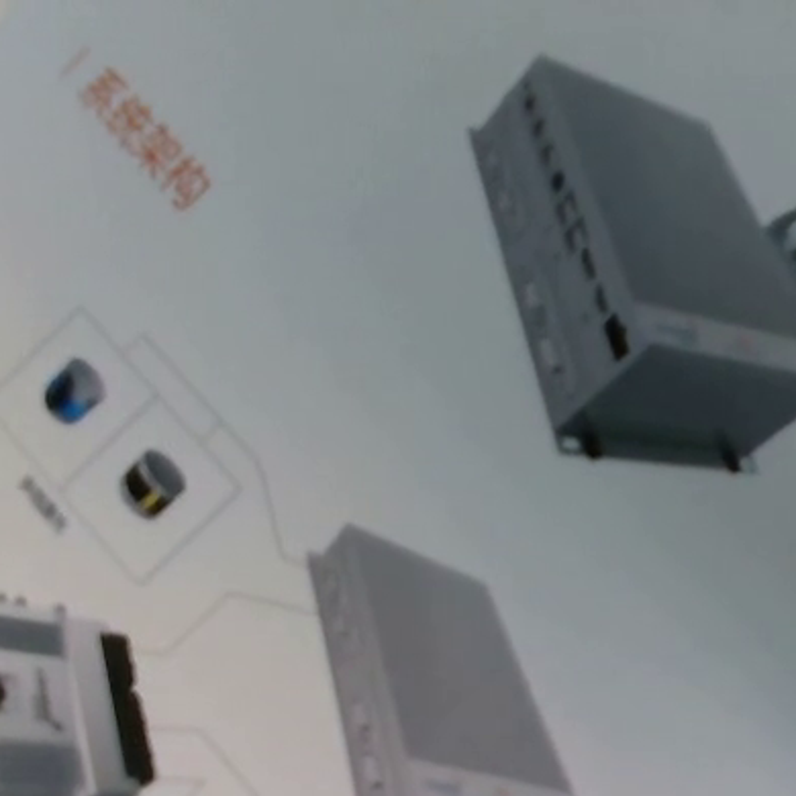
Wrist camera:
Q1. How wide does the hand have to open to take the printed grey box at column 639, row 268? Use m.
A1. About 0.030 metres, judging by the image.

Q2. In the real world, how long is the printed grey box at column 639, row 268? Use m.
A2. That's around 0.053 metres.

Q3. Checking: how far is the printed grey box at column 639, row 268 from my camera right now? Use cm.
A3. It's 13.8 centimetres away.

